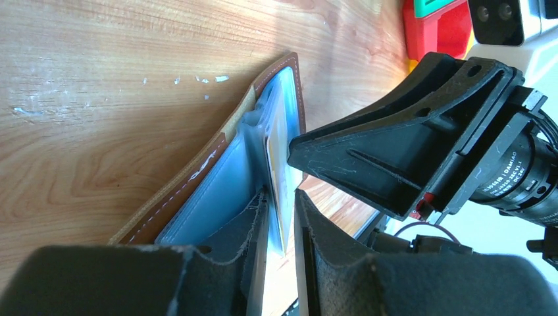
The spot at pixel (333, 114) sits 0.265 meters from the camera.
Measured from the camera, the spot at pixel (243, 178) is 0.137 meters away.
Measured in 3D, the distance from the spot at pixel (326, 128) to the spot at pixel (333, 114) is 0.082 meters.
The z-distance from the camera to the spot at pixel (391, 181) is 0.176 meters.
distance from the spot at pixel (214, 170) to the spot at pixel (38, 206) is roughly 0.059 meters
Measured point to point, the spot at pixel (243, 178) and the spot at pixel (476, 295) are 0.114 meters apart.
